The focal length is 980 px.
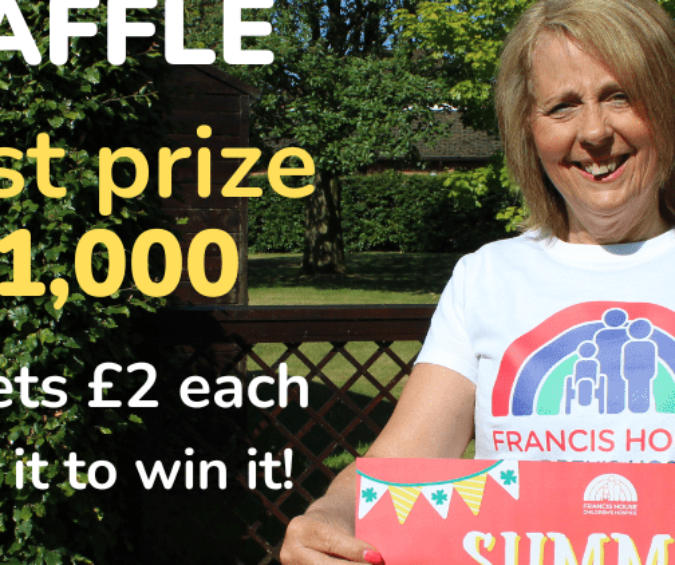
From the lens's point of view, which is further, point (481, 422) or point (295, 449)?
point (295, 449)

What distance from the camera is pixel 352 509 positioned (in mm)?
1506

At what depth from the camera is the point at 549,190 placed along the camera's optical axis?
1733mm

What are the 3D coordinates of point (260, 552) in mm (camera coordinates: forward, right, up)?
(5080, -394, -1393)

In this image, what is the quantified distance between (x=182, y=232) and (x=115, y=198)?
328 cm

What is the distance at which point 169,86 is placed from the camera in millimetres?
4680

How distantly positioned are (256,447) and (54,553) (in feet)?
4.49

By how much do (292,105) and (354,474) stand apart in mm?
20636

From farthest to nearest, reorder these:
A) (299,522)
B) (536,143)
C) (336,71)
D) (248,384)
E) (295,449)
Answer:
(336,71) > (295,449) > (248,384) > (536,143) > (299,522)

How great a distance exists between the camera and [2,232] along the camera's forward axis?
11.0ft

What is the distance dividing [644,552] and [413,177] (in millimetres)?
34734

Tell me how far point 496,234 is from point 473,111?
15.2 meters

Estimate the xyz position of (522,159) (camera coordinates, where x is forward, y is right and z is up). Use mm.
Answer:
(1761, 335, 221)

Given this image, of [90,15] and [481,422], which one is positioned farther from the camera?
[90,15]

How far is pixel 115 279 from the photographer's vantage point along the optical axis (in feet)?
11.7

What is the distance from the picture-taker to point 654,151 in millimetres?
1566

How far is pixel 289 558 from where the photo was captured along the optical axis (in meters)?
1.43

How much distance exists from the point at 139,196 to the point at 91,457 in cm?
98

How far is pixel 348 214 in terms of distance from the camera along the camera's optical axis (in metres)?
36.0

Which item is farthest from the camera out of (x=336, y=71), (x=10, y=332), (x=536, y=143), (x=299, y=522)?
(x=336, y=71)

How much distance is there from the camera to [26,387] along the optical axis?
3.38m

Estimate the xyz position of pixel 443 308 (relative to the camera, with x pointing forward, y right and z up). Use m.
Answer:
(1.63, 0.18, -0.04)

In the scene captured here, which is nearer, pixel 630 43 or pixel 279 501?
pixel 630 43
